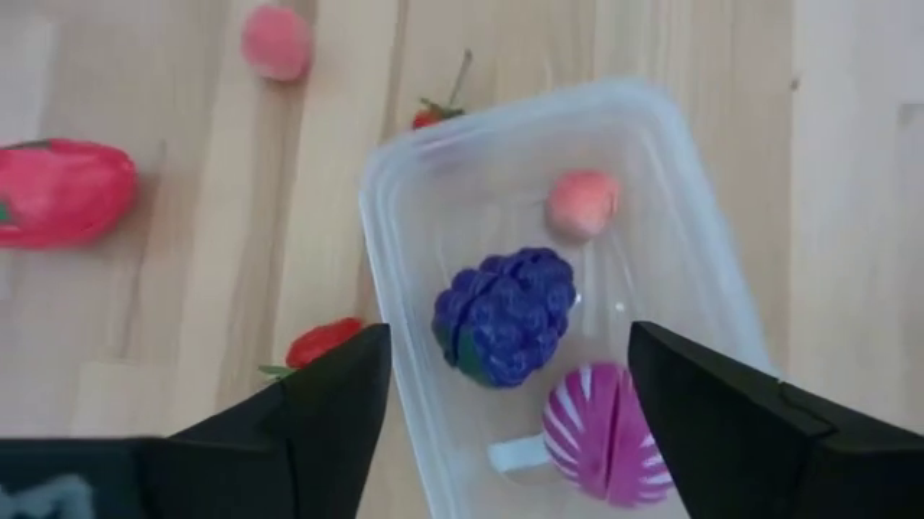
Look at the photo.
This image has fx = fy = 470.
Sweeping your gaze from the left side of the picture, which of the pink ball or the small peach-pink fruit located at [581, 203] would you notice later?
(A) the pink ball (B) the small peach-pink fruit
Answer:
(B) the small peach-pink fruit
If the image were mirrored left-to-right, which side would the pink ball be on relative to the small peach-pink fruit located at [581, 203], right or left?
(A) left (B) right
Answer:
(B) right
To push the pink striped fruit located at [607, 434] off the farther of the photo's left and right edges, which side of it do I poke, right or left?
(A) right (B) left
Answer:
(A) right
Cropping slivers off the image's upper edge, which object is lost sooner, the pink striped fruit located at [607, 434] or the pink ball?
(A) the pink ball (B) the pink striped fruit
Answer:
(A) the pink ball
